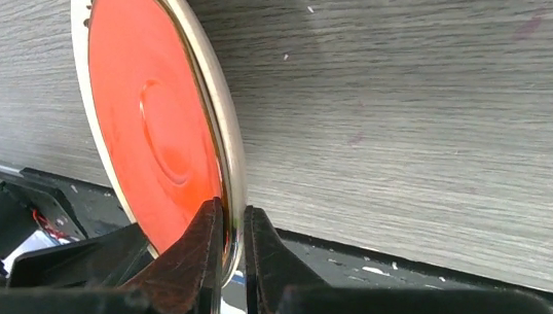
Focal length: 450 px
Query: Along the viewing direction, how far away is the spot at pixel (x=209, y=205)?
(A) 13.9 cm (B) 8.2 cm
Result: (A) 13.9 cm
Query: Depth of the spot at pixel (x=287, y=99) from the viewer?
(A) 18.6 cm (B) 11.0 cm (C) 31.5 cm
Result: (A) 18.6 cm
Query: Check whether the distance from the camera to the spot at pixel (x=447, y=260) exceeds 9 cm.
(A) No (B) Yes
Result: (B) Yes
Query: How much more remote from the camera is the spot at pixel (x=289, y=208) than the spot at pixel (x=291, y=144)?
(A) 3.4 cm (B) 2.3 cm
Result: (A) 3.4 cm
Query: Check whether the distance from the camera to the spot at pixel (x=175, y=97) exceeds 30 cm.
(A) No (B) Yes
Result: (A) No
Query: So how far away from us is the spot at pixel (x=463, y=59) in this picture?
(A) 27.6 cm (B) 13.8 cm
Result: (B) 13.8 cm
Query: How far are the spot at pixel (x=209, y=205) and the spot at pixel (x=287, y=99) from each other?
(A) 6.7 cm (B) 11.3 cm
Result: (A) 6.7 cm
